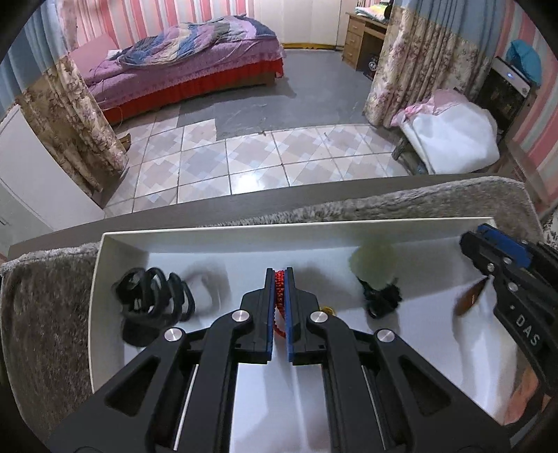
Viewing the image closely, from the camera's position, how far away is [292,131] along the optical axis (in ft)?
4.679

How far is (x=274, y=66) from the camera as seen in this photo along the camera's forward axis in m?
1.534

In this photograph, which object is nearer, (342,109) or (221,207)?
(221,207)

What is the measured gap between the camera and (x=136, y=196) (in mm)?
1163

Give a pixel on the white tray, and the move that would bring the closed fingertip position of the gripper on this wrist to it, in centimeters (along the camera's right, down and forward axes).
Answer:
(401, 233), offset (9.6, -2.7, 1.9)

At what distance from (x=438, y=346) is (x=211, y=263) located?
0.627 ft

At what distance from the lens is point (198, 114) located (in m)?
1.547

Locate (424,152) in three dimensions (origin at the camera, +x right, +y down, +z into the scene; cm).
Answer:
(83.7, -40.8, 98.2)

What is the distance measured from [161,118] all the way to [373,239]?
201.9 cm

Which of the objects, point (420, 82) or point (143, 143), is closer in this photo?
point (420, 82)

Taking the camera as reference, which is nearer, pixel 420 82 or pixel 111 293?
pixel 111 293

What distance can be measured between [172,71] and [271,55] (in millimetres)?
846

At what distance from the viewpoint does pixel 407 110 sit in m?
1.029

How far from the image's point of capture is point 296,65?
2063 millimetres

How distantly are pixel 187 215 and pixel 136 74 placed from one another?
1.971 m

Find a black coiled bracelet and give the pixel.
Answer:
[153, 300]

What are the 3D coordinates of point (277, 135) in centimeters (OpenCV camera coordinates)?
(-0.9, -60.8, 140.3)

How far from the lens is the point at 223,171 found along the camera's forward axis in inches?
49.00

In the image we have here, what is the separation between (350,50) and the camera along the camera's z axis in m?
2.012
